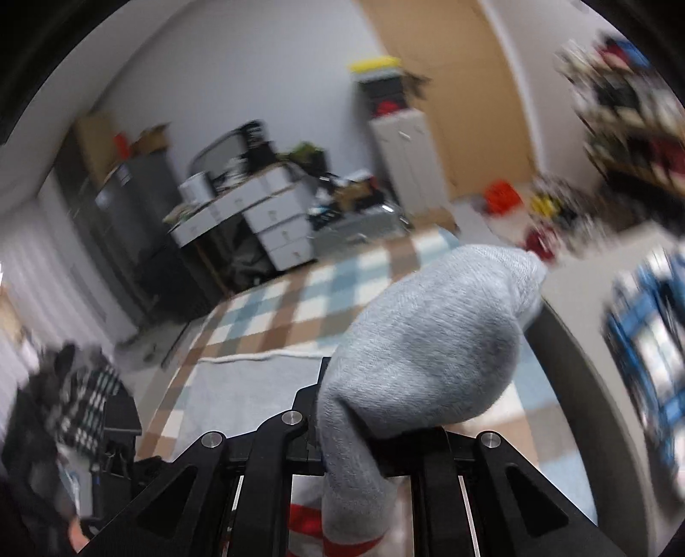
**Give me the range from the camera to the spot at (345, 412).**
roughly 3.0 in

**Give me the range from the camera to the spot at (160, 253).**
roughly 58.5 in

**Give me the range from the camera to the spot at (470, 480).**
roughly 2.5 in

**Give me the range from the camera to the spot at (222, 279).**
roughly 69.1 in

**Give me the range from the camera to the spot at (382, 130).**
roughly 42.6 in

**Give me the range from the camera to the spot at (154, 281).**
roughly 64.5 in

